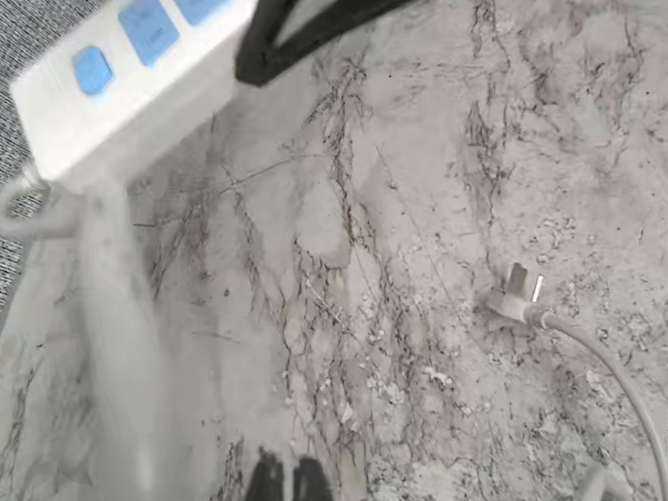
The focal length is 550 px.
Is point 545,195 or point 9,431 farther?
point 9,431

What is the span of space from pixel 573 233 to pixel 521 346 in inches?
3.11

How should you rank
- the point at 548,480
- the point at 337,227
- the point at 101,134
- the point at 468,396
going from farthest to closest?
the point at 337,227
the point at 468,396
the point at 548,480
the point at 101,134

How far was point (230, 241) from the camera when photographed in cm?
48.9

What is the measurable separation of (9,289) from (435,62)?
505mm

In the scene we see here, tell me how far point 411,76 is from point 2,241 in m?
0.472

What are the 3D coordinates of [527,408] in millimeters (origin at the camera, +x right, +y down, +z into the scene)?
(114, 87, 368)

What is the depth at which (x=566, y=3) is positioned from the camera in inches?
17.58

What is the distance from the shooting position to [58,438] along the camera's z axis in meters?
0.486

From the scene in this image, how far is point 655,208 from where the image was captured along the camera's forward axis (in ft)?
1.237

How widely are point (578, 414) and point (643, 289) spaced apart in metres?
0.082

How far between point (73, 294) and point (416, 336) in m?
0.343

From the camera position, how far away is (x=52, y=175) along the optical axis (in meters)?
0.190

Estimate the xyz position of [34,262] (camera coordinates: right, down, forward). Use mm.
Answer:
(-327, 12, 573)

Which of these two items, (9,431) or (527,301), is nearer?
(527,301)

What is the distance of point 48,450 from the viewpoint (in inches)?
19.12

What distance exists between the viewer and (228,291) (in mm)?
473

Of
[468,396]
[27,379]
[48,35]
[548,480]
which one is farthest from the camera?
[48,35]

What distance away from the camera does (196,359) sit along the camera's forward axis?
1.515 feet

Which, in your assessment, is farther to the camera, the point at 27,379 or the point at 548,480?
the point at 27,379

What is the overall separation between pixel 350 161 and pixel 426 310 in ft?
0.448

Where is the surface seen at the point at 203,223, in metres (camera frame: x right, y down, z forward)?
(-0.123, -0.025, 0.506)

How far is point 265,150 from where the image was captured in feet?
1.668
